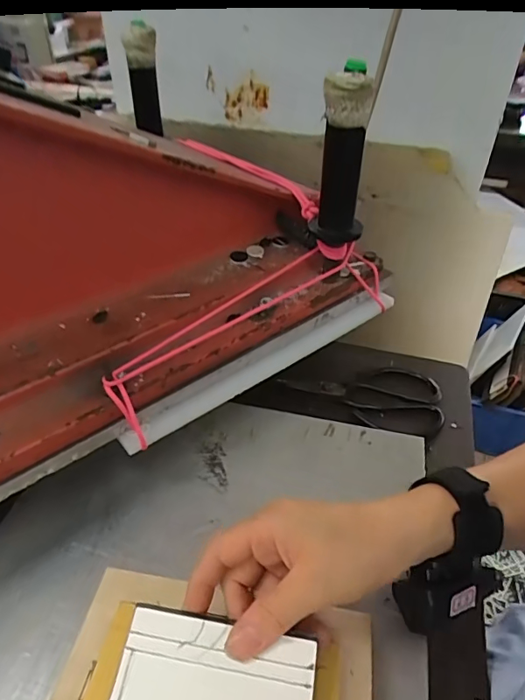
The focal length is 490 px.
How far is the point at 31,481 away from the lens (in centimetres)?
33.0

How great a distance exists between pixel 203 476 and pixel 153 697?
17.1cm

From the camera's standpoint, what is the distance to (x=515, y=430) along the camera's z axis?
1699mm

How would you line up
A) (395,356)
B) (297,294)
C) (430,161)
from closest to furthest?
(297,294) < (395,356) < (430,161)

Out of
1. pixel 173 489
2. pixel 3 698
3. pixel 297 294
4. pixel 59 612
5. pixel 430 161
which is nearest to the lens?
pixel 3 698

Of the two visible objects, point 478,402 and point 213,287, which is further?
point 478,402

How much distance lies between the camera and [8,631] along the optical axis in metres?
0.32

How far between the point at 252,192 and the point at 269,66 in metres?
0.30

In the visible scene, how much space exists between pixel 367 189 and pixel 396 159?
0.06m

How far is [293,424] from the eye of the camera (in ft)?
1.49

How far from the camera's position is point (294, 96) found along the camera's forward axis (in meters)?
0.65

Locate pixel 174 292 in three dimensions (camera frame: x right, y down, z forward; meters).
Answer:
(-0.076, -0.050, 0.423)

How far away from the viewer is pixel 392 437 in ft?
1.47

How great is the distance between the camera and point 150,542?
36.9cm

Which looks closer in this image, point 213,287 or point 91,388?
point 91,388

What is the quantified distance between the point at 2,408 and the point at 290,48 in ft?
1.54

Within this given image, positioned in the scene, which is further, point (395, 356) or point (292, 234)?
point (395, 356)

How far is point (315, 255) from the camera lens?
471 millimetres

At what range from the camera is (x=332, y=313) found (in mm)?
477

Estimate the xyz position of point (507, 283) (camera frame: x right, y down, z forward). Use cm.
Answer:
(113.8, -31.0, 225.8)

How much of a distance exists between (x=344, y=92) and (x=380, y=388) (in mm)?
299

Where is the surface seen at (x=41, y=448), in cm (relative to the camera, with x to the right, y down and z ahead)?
(-14.9, 6.6, 32.8)

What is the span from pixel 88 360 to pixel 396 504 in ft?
0.77
